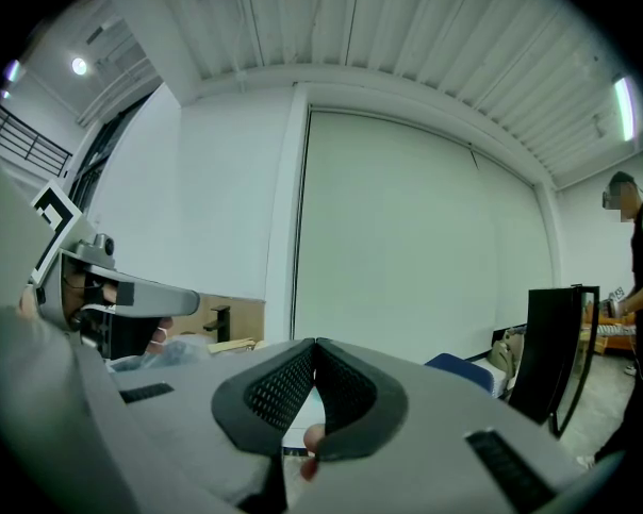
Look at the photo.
**What's the z-distance of the spot at pixel (292, 205) from the camera?**
32.0 inches

**What's the z-distance of the spot at pixel (456, 287) from the camera?**
38.8 inches

**What's the z-distance of the spot at pixel (466, 235) from the camera?**
41.7 inches

**What's the z-distance of the spot at pixel (353, 125) from the camera?**
45.7 inches

